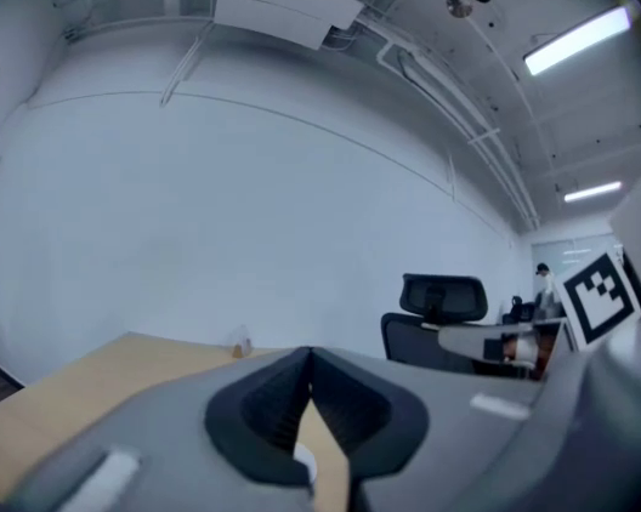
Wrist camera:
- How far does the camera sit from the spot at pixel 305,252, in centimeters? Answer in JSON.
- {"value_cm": 94.0}
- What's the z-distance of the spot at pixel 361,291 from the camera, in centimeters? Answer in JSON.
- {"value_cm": 106.8}
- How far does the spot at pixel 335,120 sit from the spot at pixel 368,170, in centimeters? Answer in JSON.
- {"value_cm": 44.1}
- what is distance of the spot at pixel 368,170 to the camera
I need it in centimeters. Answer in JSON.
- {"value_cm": 123.1}
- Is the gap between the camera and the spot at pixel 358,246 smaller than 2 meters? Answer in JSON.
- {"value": true}
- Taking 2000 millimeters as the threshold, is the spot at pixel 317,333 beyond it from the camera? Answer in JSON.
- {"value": false}
